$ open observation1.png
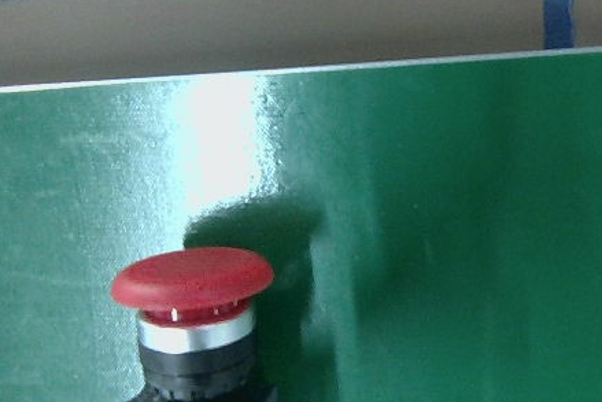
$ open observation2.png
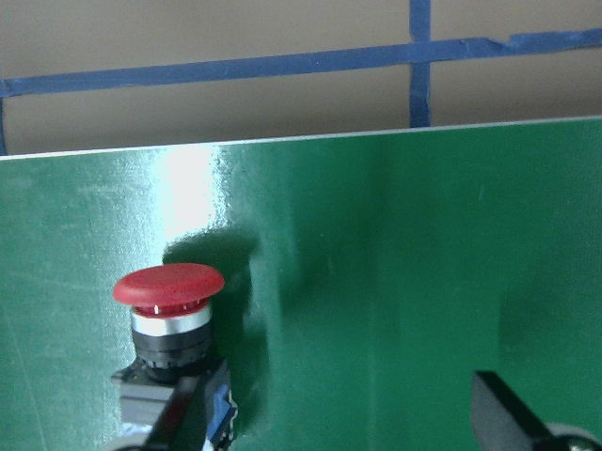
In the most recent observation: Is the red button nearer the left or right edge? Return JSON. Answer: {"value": "left"}
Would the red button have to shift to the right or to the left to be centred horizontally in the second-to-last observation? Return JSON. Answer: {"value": "right"}
